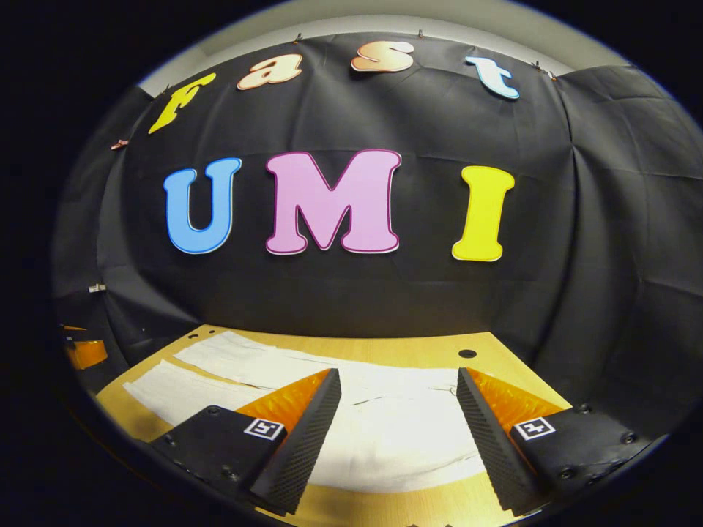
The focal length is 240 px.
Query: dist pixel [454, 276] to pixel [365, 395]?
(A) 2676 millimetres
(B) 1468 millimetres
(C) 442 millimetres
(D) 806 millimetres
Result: (C) 442 millimetres
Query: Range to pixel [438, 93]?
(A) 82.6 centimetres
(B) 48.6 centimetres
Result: (B) 48.6 centimetres
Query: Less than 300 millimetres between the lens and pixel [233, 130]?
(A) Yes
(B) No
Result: (B) No
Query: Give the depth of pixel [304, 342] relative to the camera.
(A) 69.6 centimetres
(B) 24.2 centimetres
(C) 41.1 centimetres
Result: (A) 69.6 centimetres
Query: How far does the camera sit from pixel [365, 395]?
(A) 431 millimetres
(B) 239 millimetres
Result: (A) 431 millimetres
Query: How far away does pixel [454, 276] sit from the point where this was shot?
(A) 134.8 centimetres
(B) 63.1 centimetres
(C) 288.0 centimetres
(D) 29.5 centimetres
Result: (B) 63.1 centimetres
